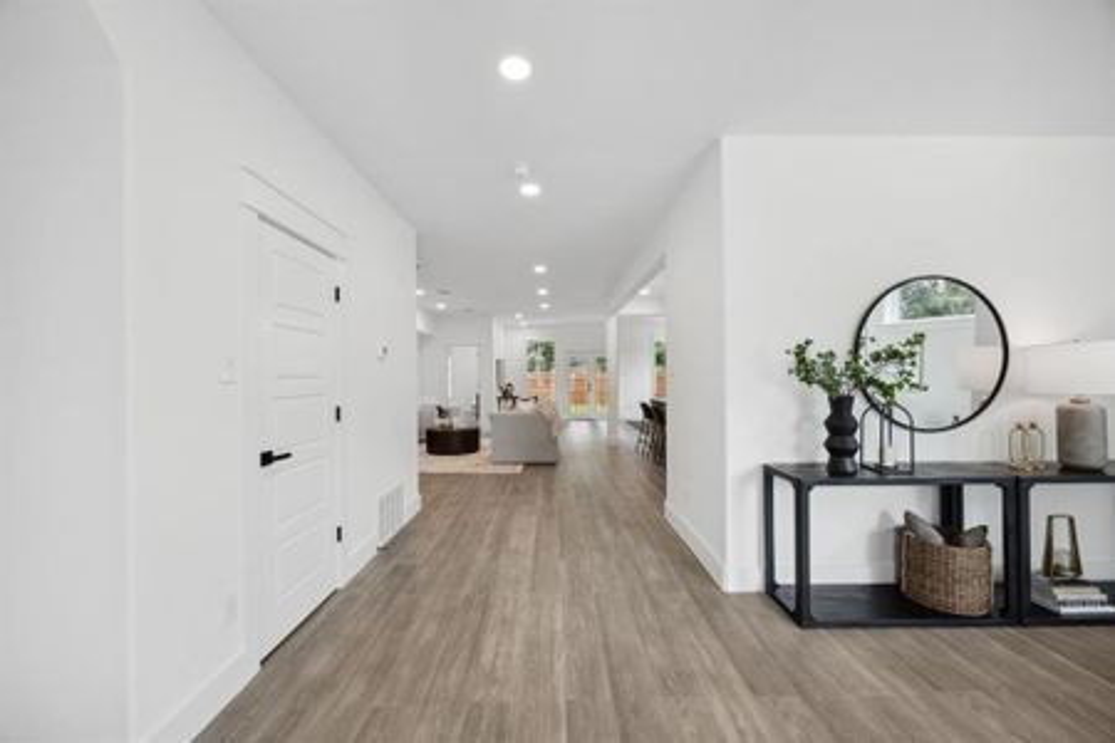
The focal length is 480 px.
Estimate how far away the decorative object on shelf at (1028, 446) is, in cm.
284.4
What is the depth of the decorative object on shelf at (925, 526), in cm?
273.8
